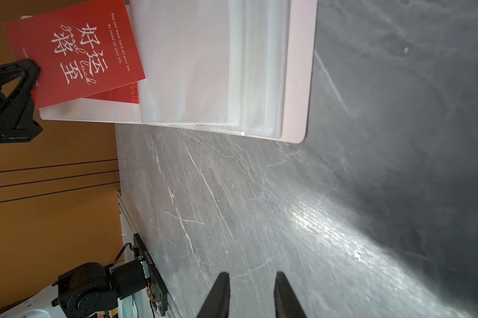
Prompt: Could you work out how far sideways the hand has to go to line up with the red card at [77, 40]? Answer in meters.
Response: Left: 0.215 meters

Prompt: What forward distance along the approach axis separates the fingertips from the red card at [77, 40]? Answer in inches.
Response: 8.7 inches

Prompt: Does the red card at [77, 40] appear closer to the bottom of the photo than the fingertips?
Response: No

